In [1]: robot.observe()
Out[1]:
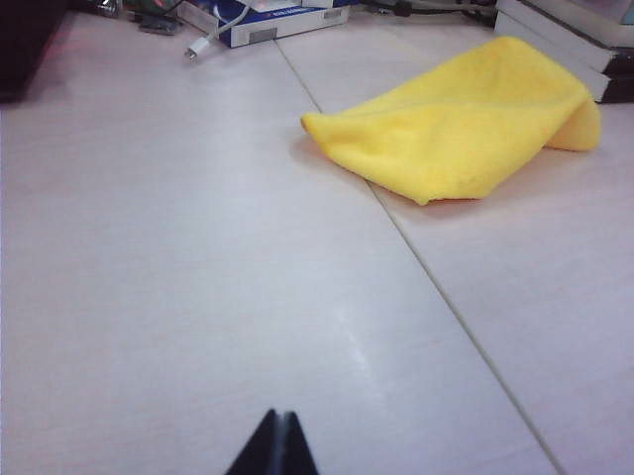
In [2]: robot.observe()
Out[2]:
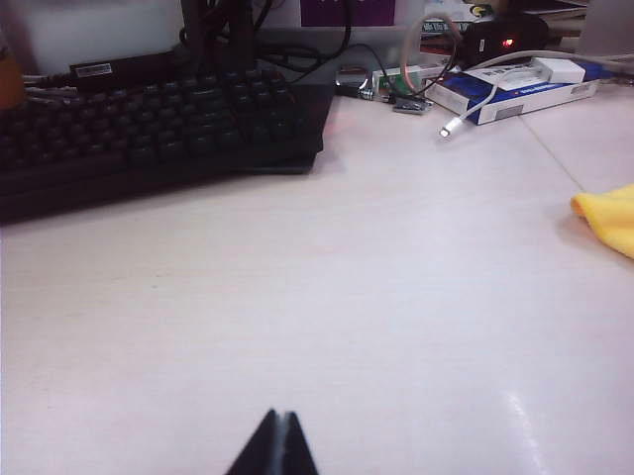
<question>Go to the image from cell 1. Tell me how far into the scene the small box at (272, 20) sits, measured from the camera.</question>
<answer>49.4 cm</answer>
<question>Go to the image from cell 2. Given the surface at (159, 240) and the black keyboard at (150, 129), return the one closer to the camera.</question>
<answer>The surface at (159, 240)</answer>
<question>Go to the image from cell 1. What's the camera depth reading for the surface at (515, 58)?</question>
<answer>38.4 cm</answer>
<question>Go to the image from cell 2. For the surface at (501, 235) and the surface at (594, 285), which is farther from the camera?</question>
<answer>The surface at (501, 235)</answer>
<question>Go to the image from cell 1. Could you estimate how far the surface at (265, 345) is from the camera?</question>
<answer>22.3 cm</answer>
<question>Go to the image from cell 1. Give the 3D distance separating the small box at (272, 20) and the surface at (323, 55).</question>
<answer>6.7 cm</answer>
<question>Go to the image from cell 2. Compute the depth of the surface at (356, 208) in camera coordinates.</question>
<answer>37.0 cm</answer>
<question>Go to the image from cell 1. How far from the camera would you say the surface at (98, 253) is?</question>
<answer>25.1 cm</answer>
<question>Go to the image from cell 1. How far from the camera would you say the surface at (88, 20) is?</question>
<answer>48.0 cm</answer>
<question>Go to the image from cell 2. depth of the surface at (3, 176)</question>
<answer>34.1 cm</answer>
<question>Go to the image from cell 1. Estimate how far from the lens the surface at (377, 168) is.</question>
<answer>31.8 cm</answer>
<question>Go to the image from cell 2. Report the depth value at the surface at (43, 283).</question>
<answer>30.6 cm</answer>
